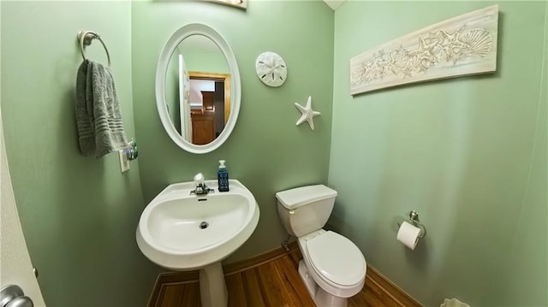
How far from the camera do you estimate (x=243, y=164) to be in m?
1.27

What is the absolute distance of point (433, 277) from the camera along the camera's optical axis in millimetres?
1005

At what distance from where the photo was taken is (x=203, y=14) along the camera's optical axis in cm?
110

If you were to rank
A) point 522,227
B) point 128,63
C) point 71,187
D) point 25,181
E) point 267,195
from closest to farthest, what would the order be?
point 25,181 < point 71,187 < point 522,227 < point 128,63 < point 267,195

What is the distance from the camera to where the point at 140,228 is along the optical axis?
71 centimetres

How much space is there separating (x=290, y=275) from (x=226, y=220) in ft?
2.50

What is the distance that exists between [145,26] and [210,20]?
1.24 feet

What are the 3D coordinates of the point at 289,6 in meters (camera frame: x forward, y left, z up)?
(1.29, -0.12, 1.11)

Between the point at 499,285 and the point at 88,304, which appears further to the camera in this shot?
the point at 499,285

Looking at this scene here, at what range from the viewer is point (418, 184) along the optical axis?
1.04 m

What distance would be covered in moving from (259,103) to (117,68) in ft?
2.61

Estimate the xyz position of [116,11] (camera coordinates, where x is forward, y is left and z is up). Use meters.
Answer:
(0.85, 0.79, 0.71)

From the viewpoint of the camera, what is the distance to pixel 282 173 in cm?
140

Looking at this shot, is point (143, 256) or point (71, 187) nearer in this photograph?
point (71, 187)

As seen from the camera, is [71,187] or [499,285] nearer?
[71,187]

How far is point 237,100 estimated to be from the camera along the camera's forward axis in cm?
118

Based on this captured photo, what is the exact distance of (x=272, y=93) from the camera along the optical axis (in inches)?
50.9

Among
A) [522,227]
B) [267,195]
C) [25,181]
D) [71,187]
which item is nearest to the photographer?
[25,181]

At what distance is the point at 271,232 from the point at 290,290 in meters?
0.41

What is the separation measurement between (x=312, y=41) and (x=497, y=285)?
5.95ft

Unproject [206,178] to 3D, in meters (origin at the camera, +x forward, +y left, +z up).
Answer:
(1.19, 0.47, -0.17)

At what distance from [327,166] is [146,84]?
149 centimetres

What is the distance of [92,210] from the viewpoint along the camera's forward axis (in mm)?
667
